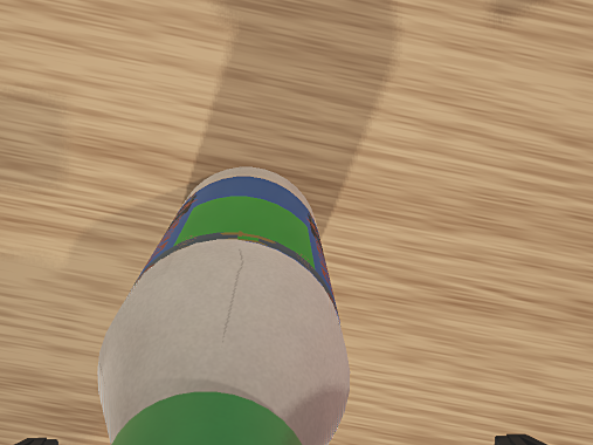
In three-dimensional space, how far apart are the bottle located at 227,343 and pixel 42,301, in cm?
About 14.0 cm
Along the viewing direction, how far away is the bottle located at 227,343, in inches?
About 3.8 in
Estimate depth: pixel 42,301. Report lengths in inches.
About 8.4 in
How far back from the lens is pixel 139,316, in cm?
About 10.7 cm
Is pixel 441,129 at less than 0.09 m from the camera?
No
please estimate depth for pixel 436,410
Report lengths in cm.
About 22.9 cm
